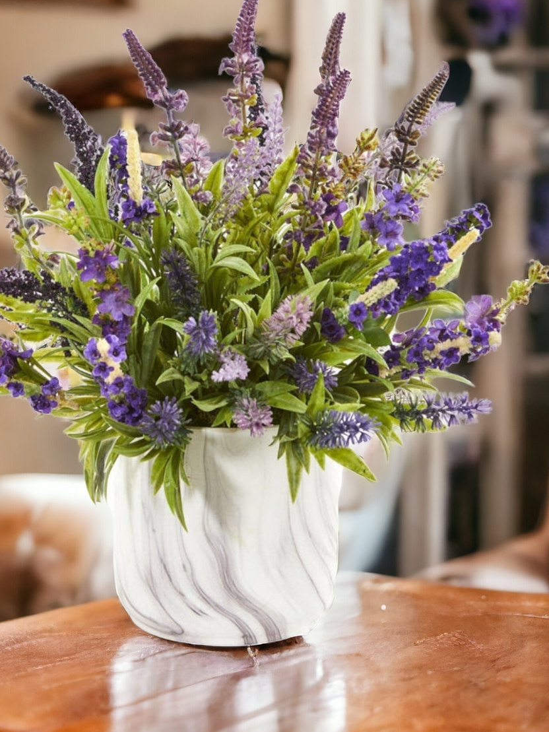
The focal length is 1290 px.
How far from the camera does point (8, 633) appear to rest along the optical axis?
4.53 ft

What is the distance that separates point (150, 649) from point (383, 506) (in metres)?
2.62

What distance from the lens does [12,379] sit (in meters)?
1.24

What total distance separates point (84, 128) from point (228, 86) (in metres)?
2.41

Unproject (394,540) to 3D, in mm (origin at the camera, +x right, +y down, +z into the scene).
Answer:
(358, 522, 3903)

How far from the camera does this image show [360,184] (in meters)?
1.31

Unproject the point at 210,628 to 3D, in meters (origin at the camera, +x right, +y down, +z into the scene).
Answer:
(-0.06, 0.26, 1.26)

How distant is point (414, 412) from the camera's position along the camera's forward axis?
1265 mm

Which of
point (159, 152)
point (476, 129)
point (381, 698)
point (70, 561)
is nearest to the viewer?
point (381, 698)

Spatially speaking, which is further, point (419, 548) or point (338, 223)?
point (419, 548)

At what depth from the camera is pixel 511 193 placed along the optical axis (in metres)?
3.91

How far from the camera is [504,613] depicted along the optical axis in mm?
1490

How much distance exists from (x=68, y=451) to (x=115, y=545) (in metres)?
2.49

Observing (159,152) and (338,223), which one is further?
(159,152)

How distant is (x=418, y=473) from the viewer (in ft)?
12.8

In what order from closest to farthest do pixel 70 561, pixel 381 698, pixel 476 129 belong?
pixel 381 698
pixel 70 561
pixel 476 129

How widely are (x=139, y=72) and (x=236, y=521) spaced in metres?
0.43

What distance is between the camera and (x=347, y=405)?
121 cm

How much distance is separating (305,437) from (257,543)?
4.5 inches

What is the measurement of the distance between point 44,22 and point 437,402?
272cm

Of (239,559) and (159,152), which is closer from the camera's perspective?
(239,559)

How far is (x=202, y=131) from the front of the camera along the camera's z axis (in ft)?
11.9

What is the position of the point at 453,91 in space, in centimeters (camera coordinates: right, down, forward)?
(54, -82, 386)
